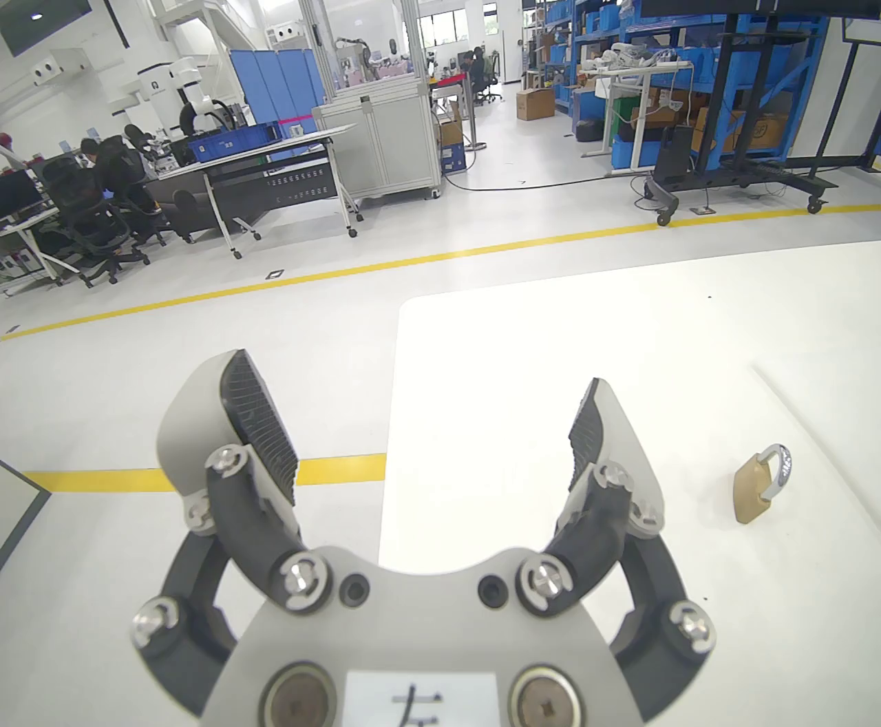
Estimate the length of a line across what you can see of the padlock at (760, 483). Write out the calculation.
Actual size ~ 3.2 cm
Edges: (742, 465), (774, 497)
Size in the image = sqrt((774 - 742)**2 + (497 - 465)**2) = 45 px
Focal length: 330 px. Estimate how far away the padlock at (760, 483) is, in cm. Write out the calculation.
Distance from the camera = focal length * actual size / size in the image = 330 * 3.2 / 45 = 23.5 cm
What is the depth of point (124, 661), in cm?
86.6
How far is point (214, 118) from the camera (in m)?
3.095
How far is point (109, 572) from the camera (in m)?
1.051
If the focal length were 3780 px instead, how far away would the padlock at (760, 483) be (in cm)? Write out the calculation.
Distance from the camera = focal length * actual size / size in the image = 3780 * 3.2 / 45 = 268.8 cm
